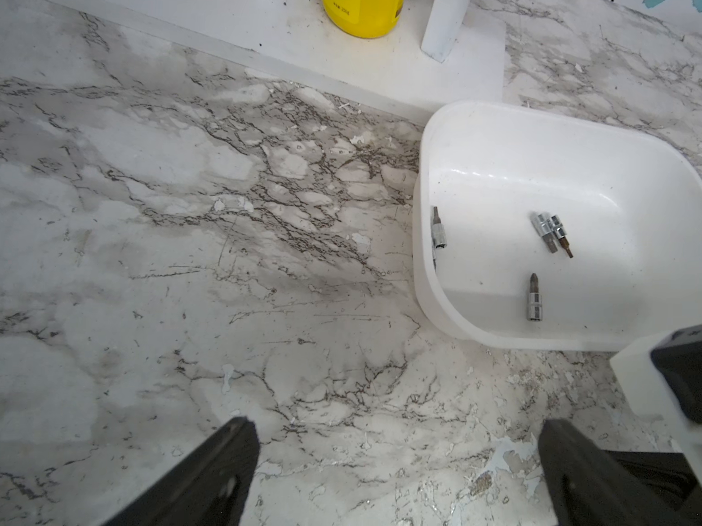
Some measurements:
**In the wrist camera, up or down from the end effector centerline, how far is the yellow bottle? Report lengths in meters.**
0.149 up

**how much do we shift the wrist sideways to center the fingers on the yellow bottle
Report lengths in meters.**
0.026 left

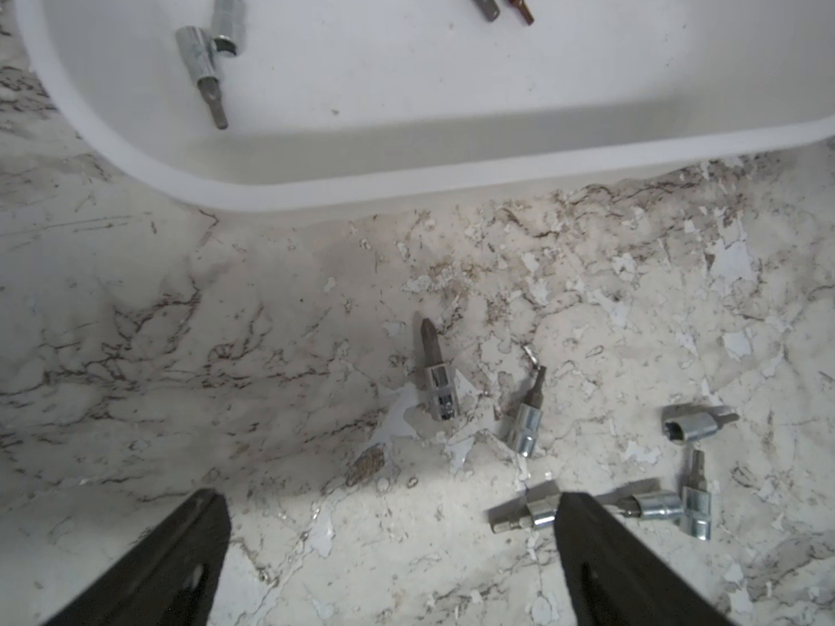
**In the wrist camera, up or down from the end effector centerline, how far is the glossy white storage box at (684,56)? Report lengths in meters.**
0.101 up

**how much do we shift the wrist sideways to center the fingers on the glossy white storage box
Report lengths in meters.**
0.137 right

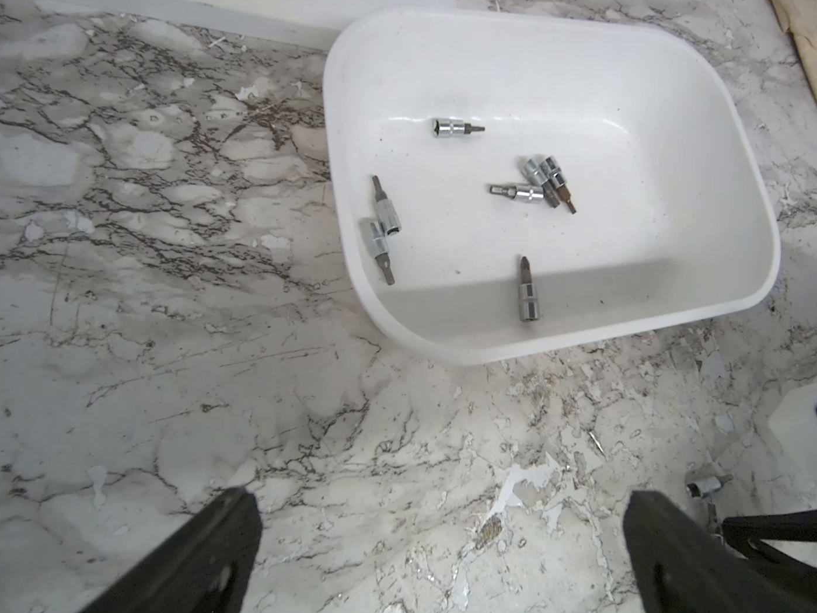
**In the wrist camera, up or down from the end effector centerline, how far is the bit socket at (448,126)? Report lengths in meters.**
0.060 up

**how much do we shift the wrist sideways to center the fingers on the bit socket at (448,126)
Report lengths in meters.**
0.006 right

